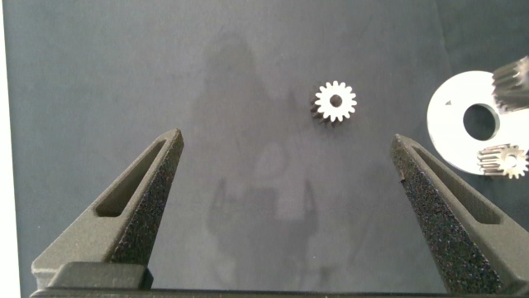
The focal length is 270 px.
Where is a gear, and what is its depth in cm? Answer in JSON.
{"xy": [333, 103], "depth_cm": 34.4}
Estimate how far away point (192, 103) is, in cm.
34.6
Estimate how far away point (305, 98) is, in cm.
35.2
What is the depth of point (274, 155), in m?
0.343
